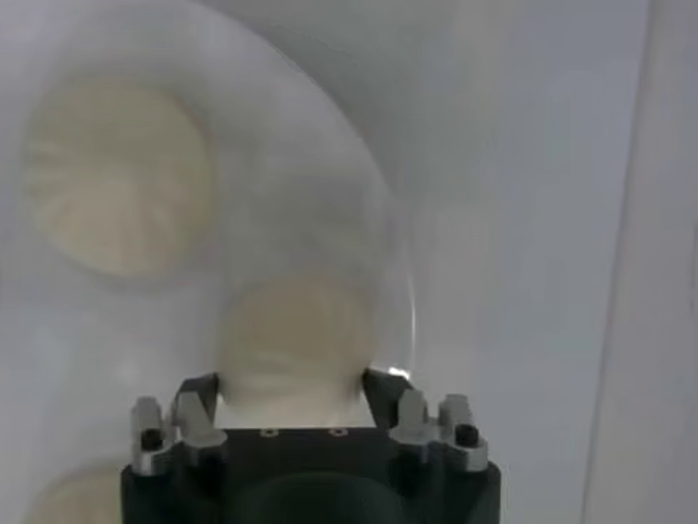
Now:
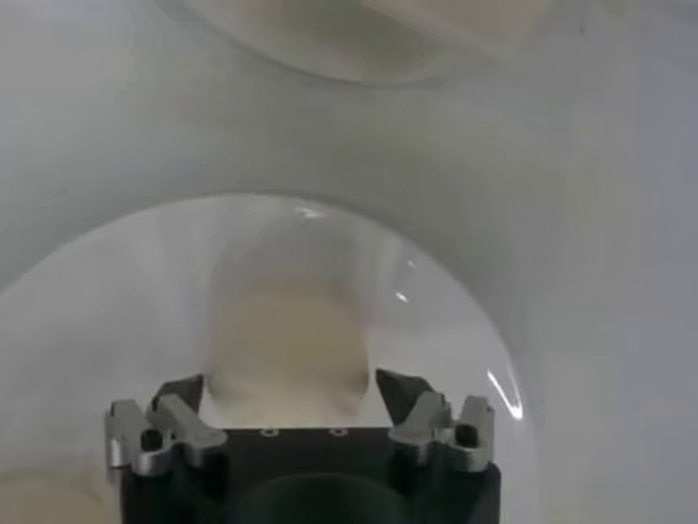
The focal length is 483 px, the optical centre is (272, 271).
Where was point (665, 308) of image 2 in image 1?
[564, 160]
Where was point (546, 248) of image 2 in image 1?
[436, 85]
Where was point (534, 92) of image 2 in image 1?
out of view
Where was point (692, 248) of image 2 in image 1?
[594, 98]
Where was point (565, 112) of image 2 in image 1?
out of view
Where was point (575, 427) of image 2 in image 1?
[468, 281]
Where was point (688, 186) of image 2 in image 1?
[592, 30]
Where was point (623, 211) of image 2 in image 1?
[522, 51]
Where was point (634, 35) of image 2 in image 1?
out of view
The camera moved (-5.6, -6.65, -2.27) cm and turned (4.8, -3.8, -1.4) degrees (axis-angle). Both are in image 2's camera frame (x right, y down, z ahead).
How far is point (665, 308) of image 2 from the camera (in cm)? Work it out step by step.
In image 1: (564, 160)
Lens distortion: small
Without the rotation = (564, 160) rotated by (-4.8, 3.8, 1.4) degrees = (607, 206)
Disparity in y = 206 − 308 = -102 px
Pixels from centre = 206 − 271 = -65 px
Depth = (focal length × move down − pixels from centre × move ahead) / disparity = (483 × (-6.65) − (-65) × (-2.27)) / (-102) = (-3211.95 − 147.55) / (-102) = -3359.5 / (-102) = 32.9 cm
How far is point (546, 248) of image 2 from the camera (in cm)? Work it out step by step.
In image 1: (436, 85)
Lens distortion: small
Without the rotation = (436, 85) rotated by (-4.8, 3.8, 1.4) degrees = (471, 130)
Disparity in y = 130 − 248 = -118 px
Pixels from centre = 130 − 271 = -141 px
Depth = (focal length × move down − pixels from centre × move ahead) / disparity = (483 × (-6.65) − (-141) × (-2.27)) / (-118) = (-3211.95 − 320.07) / (-118) = -3532.02 / (-118) = 29.9 cm
